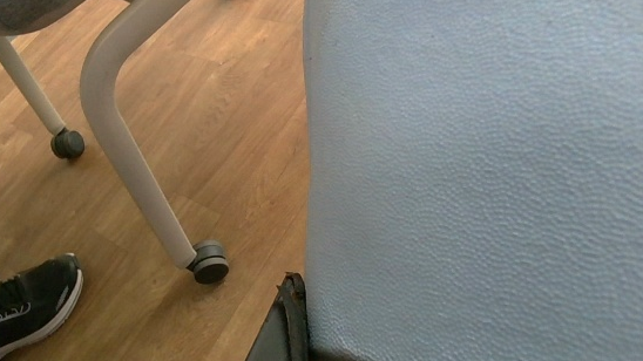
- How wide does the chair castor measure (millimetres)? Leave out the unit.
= 57
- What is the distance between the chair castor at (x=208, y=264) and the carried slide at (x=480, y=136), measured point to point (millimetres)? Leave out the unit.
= 609
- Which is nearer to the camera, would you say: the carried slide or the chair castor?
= carried slide
